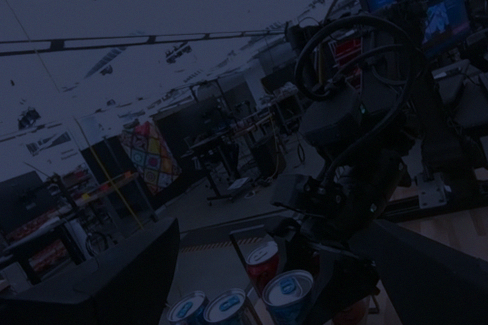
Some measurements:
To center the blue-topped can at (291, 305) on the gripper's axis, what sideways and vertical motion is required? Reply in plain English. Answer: Needs 1.2 inches right and 5.9 inches down to point at the blue-topped can at (291, 305).
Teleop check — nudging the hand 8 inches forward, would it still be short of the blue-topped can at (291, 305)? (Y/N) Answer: N.
